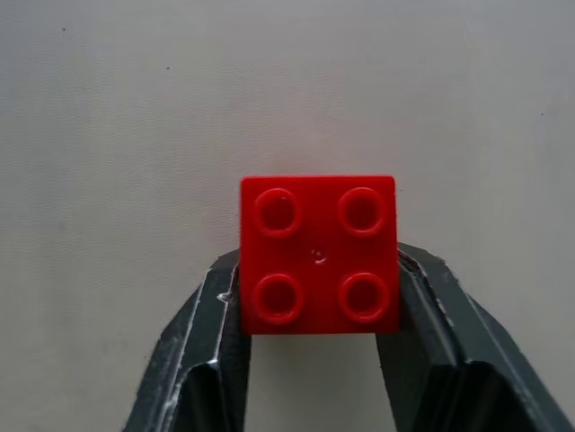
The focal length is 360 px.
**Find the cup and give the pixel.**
Not in frame.

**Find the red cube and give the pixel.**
(x=316, y=254)

